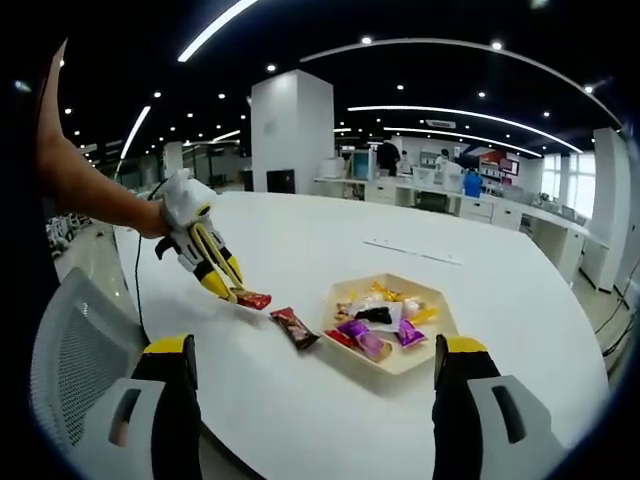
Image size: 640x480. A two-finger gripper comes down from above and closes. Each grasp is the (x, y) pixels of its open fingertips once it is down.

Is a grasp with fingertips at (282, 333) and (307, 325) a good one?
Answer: Yes

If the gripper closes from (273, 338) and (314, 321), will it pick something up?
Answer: Yes

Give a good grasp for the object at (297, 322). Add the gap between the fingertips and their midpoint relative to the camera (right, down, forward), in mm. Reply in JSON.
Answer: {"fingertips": [[280, 335], [307, 323]], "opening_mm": 47, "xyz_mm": [-34, 126, 296]}

